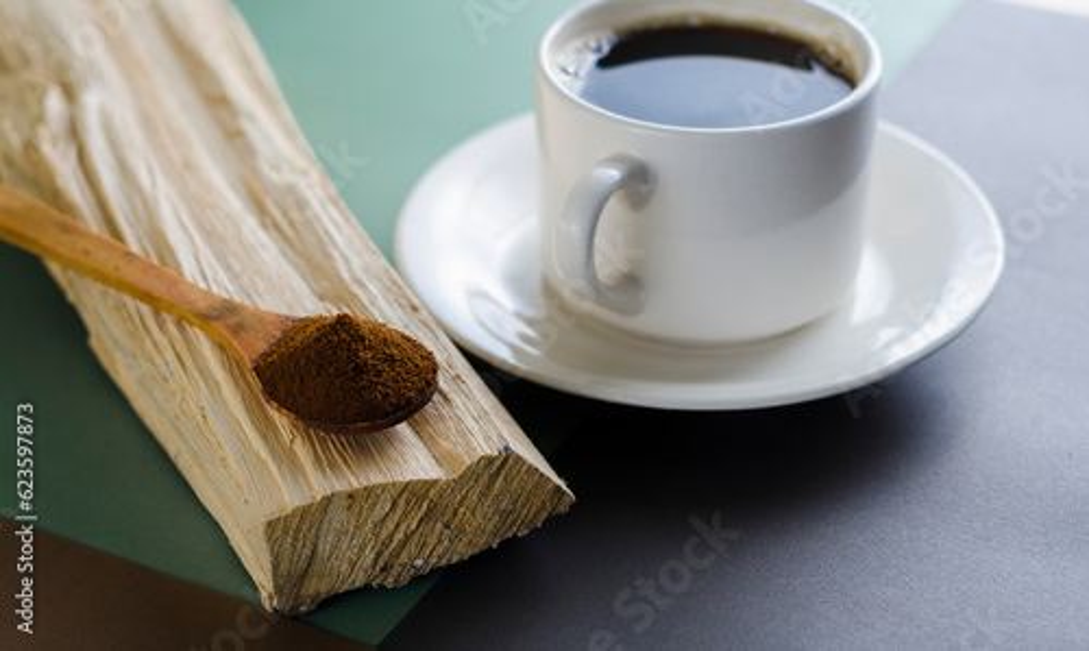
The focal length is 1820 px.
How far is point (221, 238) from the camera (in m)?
0.462
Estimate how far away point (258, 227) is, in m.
0.469
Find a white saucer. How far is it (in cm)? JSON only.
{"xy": [608, 364], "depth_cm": 43.9}
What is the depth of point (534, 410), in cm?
44.2
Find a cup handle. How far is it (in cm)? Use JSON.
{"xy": [586, 223], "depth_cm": 41.8}
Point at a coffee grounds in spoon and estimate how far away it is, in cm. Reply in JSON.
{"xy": [345, 371], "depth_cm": 39.1}
